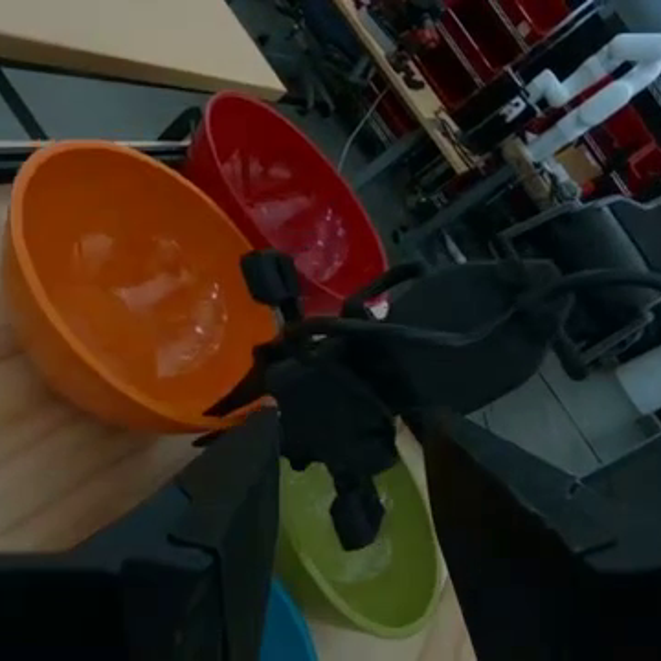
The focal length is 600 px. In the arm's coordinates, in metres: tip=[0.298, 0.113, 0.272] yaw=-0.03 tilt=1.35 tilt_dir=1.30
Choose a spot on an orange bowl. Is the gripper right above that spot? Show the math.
Orange bowl: at (140, 318)
Going straight down, the gripper lands: left of the picture
Gap right in the picture ≈ 0.040 m
Gap up in the picture ≈ 0.292 m
Picture right, in the arm's axes = (cos(yaw), sin(yaw)) = (cos(-0.03), sin(-0.03)) = (1.000, -0.030)
Picture up, in the arm's axes = (-sin(yaw), cos(yaw)) = (0.030, 1.000)
Move = gap right × picture right + gap up × picture up = 0.040 × (1.000, -0.030) + 0.292 × (0.030, 1.000) = (0.049, 0.291) m
Target = tip + move = (0.298, 0.113) + (0.049, 0.291) = (0.347, 0.404) m
Distance to move = √(0.049² + 0.291²) = 0.295 m
Lined up (within 0.02 m)? 0.295 ≥ 0.02, so no
